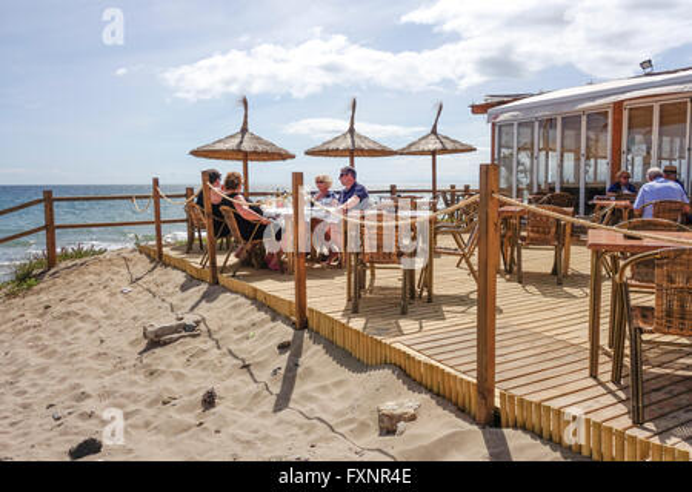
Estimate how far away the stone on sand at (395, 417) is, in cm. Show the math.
Opposite edges: (377, 416), (417, 416)
True size: about 22.3 cm
Size in pixels = 417 - 377 = 40 px
Focal length: about 530 px
Distance from the camera = focal length * true size / size in pixels = 530 * 22.3 / 40 = 295.5 cm
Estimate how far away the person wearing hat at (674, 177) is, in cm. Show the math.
Opposite edges: (672, 165), (682, 188)
True size: about 34.3 cm
Size in pixels = sqrt((682 - 672)^2 + (188 - 165)^2) = 25 px
Distance from the camera = focal length * true size / size in pixels = 530 * 34.3 / 25 = 727.2 cm
